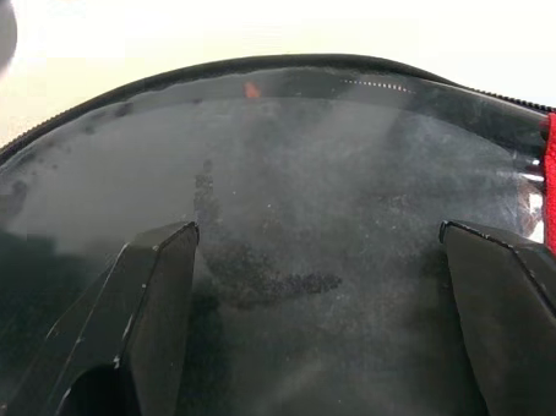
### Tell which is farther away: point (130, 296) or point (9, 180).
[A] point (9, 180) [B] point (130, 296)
[A] point (9, 180)

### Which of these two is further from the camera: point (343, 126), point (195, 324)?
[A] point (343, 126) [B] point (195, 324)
[A] point (343, 126)

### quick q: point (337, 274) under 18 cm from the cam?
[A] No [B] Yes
[B] Yes

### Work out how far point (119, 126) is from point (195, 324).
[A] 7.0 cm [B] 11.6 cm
[A] 7.0 cm

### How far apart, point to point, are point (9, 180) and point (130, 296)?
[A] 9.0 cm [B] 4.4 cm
[A] 9.0 cm

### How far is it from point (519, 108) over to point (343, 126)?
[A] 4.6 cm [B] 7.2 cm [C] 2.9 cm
[A] 4.6 cm

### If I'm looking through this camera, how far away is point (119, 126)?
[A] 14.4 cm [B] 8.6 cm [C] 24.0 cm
[A] 14.4 cm

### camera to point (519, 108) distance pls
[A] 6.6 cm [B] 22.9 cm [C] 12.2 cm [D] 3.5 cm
[C] 12.2 cm

